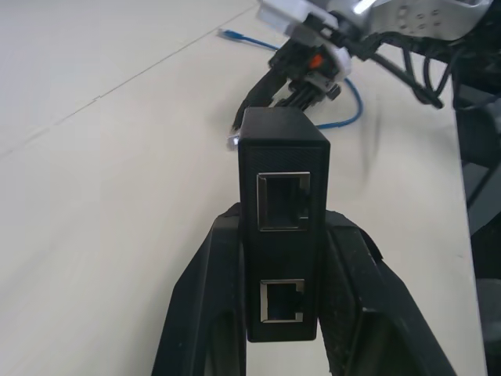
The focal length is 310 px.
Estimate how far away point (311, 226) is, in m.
0.072
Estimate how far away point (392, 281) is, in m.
0.062
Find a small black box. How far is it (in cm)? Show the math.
Pixel: (282, 149)
Opposite edges: (240, 224), (324, 224)
Size in the image = 324 - 240 = 84 px
Real size: about 2.0 cm
Depth = focal length * real size / size in the image = 310 * 2.0 / 84 = 7.4 cm
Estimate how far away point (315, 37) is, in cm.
24.9
